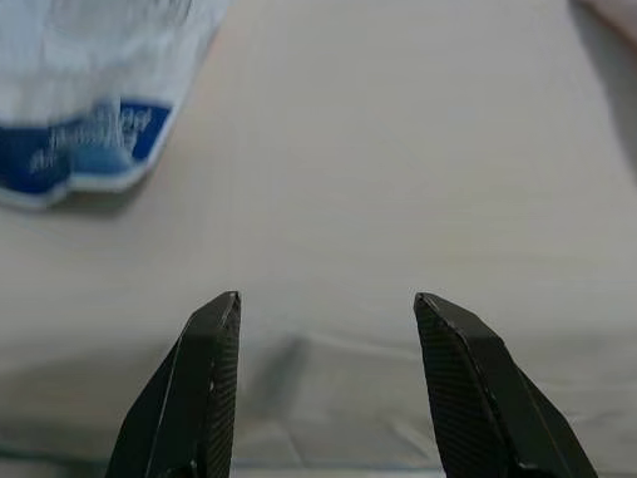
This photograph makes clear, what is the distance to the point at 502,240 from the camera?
20.7 cm

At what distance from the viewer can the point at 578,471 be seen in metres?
0.067

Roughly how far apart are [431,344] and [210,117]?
0.555 feet

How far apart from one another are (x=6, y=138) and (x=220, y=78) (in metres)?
0.104

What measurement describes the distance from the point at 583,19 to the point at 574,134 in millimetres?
66

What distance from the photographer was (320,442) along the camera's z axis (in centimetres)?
24.7

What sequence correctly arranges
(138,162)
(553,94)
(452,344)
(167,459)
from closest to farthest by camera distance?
(167,459) < (452,344) < (138,162) < (553,94)

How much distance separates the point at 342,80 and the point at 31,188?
0.487ft

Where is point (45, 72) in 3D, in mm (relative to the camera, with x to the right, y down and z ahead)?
(-137, -84, 250)

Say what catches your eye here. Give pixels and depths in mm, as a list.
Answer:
- bag (62, 60): 251 mm

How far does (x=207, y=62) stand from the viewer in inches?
9.79

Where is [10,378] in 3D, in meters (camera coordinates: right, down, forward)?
(-0.134, 0.061, 0.215)

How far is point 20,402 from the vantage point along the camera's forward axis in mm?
226

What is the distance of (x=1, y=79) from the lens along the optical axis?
0.253 metres

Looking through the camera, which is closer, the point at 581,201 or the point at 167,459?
the point at 167,459

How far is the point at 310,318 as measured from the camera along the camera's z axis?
0.201 metres

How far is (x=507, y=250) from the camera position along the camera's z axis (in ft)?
0.674

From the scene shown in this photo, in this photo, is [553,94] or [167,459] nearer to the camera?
[167,459]
